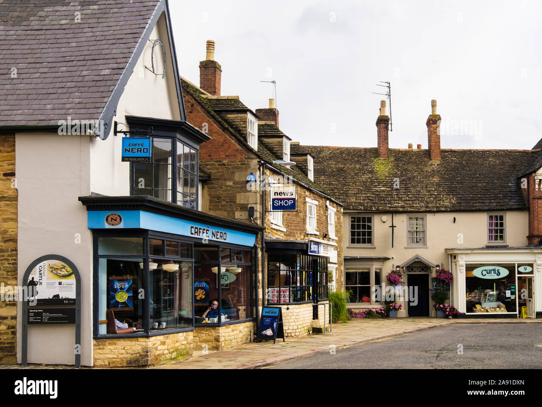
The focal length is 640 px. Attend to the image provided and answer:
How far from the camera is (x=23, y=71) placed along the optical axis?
572 inches

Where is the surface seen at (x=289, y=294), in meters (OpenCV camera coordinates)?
(0.59, 2.94, 20.67)

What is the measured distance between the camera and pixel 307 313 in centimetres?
2196

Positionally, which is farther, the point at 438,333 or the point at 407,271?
the point at 407,271

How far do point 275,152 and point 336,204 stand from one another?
638cm

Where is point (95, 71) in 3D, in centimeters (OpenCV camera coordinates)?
(-389, -292, 1423)

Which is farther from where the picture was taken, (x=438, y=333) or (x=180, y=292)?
(x=438, y=333)

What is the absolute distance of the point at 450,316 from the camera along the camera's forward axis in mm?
32083

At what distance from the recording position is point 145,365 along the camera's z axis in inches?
506

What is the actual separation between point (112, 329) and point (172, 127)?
17.1ft

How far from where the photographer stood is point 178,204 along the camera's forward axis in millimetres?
14237

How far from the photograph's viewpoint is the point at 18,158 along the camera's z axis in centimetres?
1314

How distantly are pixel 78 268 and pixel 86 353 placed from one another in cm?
167

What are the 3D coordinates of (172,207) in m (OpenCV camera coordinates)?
(-2.12, 0.09, 13.87)

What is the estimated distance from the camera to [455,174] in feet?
117

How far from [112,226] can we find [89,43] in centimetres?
491

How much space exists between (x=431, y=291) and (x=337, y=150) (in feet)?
32.9

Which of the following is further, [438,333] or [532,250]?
[532,250]

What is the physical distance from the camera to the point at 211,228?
16.7 m

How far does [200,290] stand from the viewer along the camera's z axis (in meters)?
17.6

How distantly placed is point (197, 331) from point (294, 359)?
3.41 m

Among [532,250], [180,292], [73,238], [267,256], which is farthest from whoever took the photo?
[532,250]

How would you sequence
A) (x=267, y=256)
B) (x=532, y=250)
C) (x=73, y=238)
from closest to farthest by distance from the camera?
(x=73, y=238)
(x=267, y=256)
(x=532, y=250)
